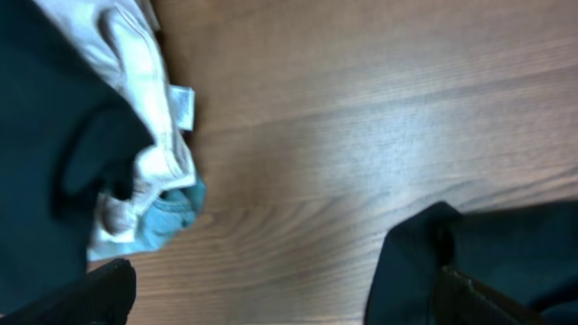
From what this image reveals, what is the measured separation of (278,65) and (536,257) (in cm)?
30.9

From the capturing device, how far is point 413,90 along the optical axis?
315 millimetres

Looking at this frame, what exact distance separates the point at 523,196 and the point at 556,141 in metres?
0.060

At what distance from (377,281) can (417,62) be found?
0.736ft

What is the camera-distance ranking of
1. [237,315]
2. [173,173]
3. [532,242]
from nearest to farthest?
1. [173,173]
2. [532,242]
3. [237,315]

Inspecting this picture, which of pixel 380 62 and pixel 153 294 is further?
pixel 153 294

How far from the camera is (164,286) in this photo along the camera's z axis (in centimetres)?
34.3

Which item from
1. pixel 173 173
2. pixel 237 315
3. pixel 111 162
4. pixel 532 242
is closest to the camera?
pixel 111 162

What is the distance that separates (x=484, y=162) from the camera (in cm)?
30.5

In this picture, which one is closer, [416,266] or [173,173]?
[173,173]

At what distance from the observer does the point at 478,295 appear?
7.3 centimetres

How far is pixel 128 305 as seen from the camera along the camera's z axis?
9.2 centimetres

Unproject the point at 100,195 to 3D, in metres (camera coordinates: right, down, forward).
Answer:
(-0.143, 0.025, 0.232)

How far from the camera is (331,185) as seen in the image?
0.323 metres

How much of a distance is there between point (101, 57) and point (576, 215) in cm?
44.0

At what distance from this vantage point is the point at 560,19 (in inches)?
11.81

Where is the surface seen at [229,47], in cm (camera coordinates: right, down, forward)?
(-6.5, -12.6, 34.1)

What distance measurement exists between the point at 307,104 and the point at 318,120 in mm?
21

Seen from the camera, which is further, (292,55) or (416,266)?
(292,55)

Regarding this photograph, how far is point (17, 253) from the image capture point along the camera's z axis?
20.8 centimetres

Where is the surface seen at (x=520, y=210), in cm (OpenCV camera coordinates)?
(22.4, 4.6, 30.0)

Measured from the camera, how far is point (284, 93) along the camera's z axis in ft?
1.090

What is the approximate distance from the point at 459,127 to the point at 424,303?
0.177m
